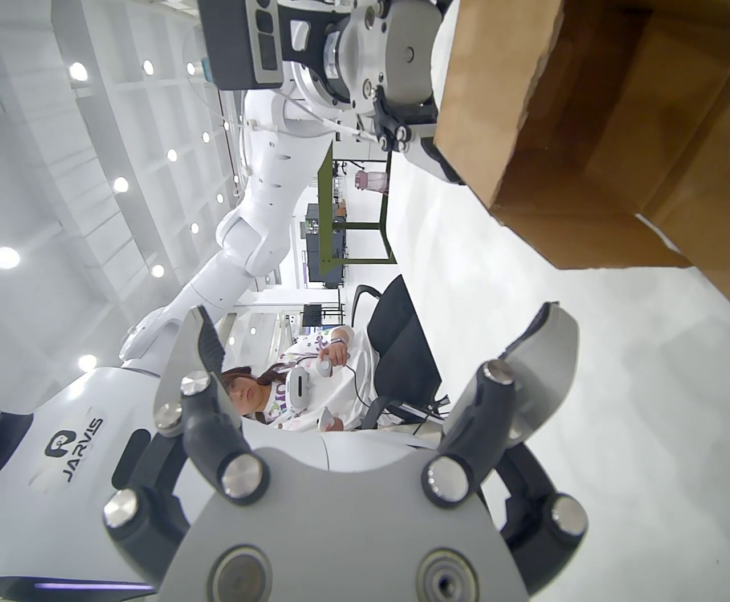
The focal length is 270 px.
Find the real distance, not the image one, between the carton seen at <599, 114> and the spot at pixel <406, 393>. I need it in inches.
~30.9 inches
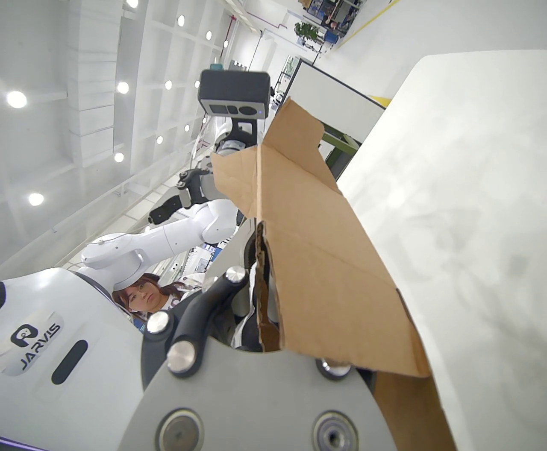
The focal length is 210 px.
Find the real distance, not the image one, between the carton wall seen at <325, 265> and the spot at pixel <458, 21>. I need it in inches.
~82.4 inches
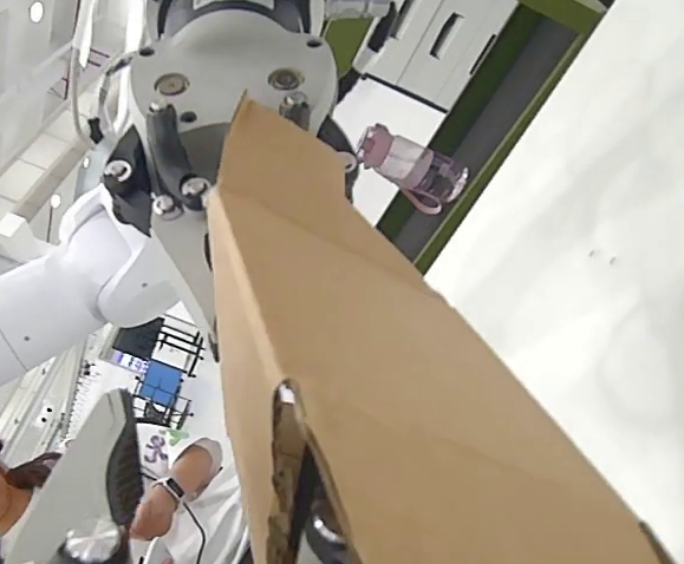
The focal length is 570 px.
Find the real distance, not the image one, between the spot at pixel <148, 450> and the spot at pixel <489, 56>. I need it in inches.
~34.6 inches
